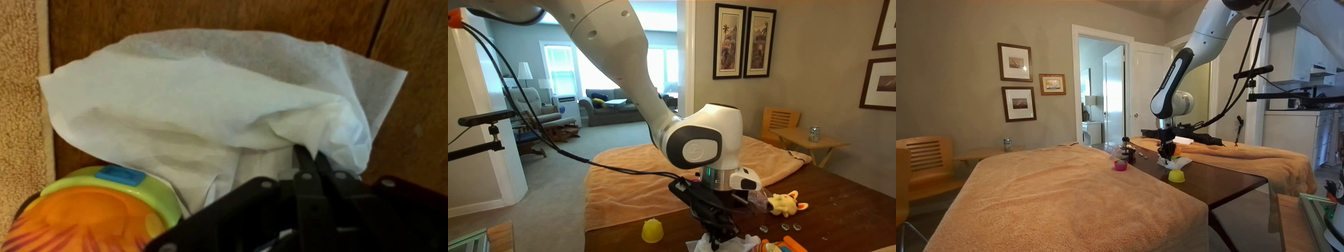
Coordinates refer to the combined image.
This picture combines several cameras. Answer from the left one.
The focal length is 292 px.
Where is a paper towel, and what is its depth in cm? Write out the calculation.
Location: (178, 95)
Edge pixels: (70, 143), (406, 72)
Size in the image = sqrt((406 - 70)**2 + (143 - 72)**2) = 343 px
Physical size ~ 18.9 cm
Distance from the camera = focal length * physical size / size in the image = 292 * 18.9 / 343 = 16.1 cm
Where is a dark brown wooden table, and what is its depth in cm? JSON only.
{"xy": [441, 139], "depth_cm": 16.6}
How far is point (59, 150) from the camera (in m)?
0.177
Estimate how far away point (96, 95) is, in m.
0.156
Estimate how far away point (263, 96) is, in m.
0.150
